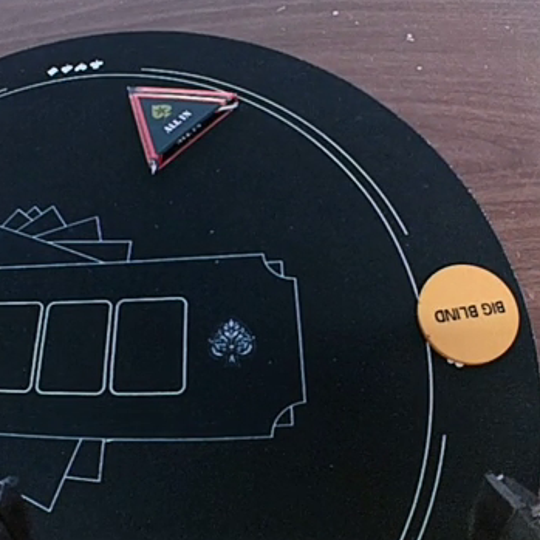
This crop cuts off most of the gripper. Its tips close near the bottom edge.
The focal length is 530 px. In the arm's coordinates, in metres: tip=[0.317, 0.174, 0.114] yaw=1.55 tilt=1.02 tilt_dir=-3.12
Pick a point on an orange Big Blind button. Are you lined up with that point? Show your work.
Orange Big Blind button: pixel (468, 310)
Going straight down, the gripper lands at: (277, 538)
Error right in the image ≈ 0.089 m
Error up in the image ≈ 0.090 m
Image right, in the arm's axes = (cos(yaw), sin(yaw)) = (cos(1.55), sin(1.55)) = (0.021, 1.000)
Image up, in the arm's axes = (-sin(yaw), cos(yaw)) = (-1.000, 0.021)
Move = error right × image right + error up × image up = 0.089 × (0.021, 1.000) + 0.090 × (-1.000, 0.021) = (-0.088, 0.091) m
Goal = tip + move = (0.317, 0.174) + (-0.088, 0.091) = (0.229, 0.265) m
Distance to move = √((-0.088)² + 0.091²) = 0.127 m
Lined up (within 0.02 m)? 0.127 ≥ 0.02, so no
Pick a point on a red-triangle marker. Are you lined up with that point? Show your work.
Red-triangle marker: pixel (172, 116)
Going straight down, the gripper lands at: (277, 538)
Error right in the image ≈ -0.051 m
Error up in the image ≈ 0.217 m
Image right, in the arm's axes = (cos(yaw), sin(yaw)) = (cos(1.55), sin(1.55)) = (0.021, 1.000)
Image up, in the arm's axes = (-sin(yaw), cos(yaw)) = (-1.000, 0.021)
Move = error right × image right + error up × image up = -0.051 × (0.021, 1.000) + 0.217 × (-1.000, 0.021) = (-0.218, -0.046) m
Goal = tip + move = (0.317, 0.174) + (-0.218, -0.046) = (0.099, 0.128) m
Distance to move = √((-0.218)² + (-0.046)²) = 0.223 m
Lined up (within 0.02 m)? 0.223 ≥ 0.02, so no
